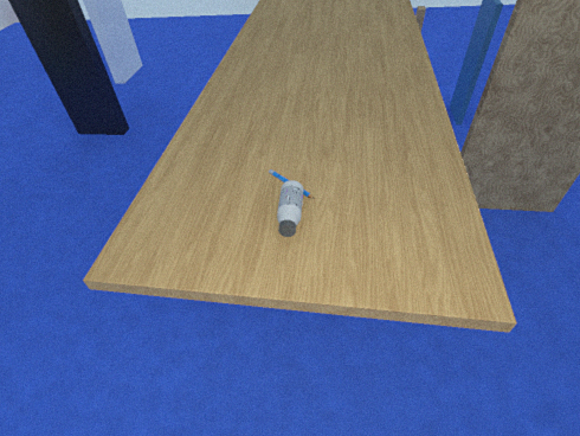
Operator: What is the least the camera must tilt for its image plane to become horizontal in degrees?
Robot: 46
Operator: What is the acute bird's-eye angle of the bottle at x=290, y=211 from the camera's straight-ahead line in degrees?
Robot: 7
